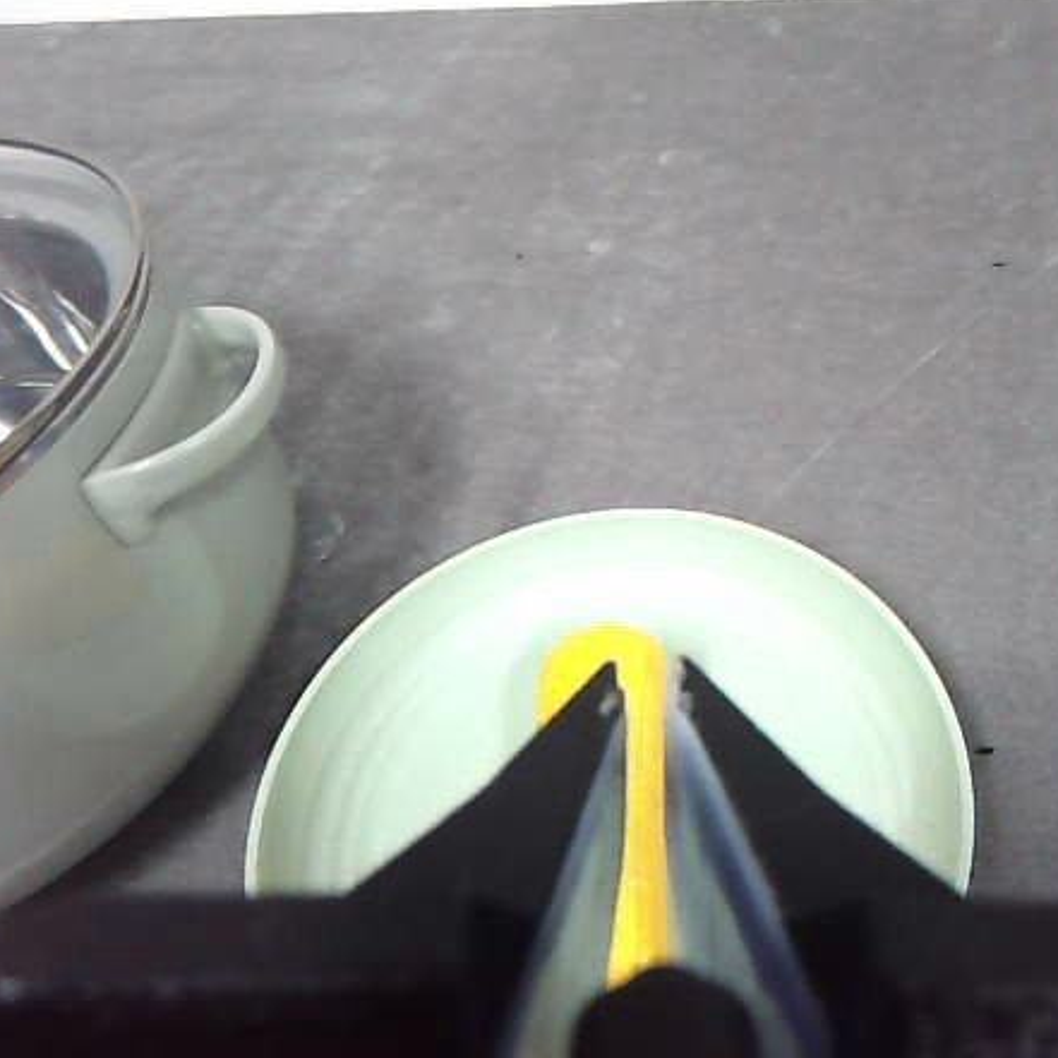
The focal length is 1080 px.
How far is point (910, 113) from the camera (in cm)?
59.2
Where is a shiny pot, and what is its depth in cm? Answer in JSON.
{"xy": [77, 505], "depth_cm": 27.3}
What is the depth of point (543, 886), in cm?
8.0
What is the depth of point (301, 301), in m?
0.540
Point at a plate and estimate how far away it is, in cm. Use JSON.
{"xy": [413, 716], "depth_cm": 35.0}
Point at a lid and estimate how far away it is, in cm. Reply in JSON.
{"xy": [1, 289], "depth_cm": 38.9}
